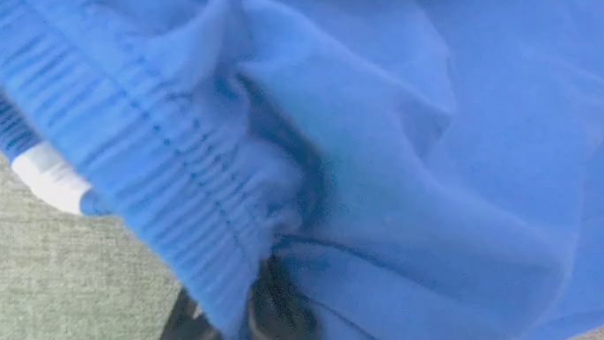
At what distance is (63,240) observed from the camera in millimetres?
104

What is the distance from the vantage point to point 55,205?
9.8cm

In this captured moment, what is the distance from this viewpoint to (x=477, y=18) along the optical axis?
0.475 feet

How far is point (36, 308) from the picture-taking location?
0.100 m

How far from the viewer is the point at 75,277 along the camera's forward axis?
10.4 cm

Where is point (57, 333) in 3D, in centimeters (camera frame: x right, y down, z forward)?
(-6.2, 4.1, 10.2)

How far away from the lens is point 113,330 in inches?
4.18

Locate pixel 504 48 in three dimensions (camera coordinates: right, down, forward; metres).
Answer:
(0.063, -0.038, 0.146)

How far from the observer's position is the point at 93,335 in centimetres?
10.4

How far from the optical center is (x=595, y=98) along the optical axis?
15.5 centimetres

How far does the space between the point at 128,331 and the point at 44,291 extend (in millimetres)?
24

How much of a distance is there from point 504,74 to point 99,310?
13.6 cm

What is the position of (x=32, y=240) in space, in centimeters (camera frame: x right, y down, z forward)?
(-6.8, 1.7, 10.2)

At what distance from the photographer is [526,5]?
0.156 m
